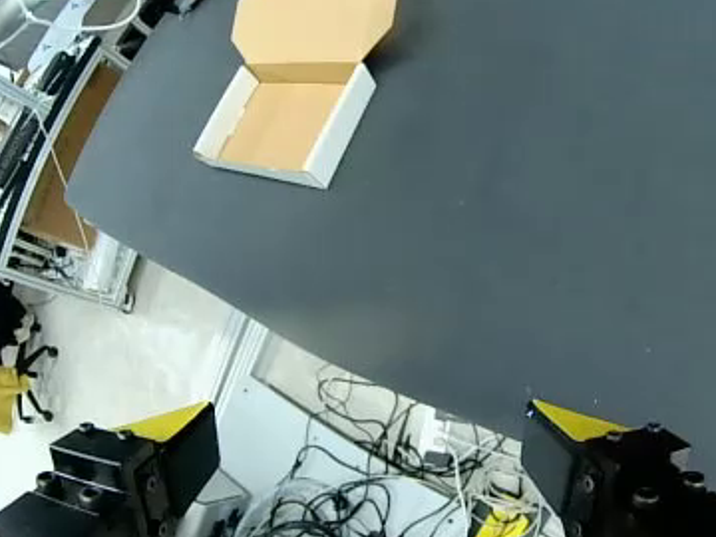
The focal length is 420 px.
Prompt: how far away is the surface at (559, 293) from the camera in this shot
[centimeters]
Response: 30.6 cm

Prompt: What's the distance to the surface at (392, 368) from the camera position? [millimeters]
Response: 349 mm

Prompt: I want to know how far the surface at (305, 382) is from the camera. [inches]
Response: 47.5 in

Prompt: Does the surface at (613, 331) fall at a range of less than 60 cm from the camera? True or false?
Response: true

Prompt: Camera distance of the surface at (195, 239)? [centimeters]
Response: 50.1 cm

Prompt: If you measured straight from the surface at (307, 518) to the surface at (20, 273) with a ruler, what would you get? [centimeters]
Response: 130.2 cm

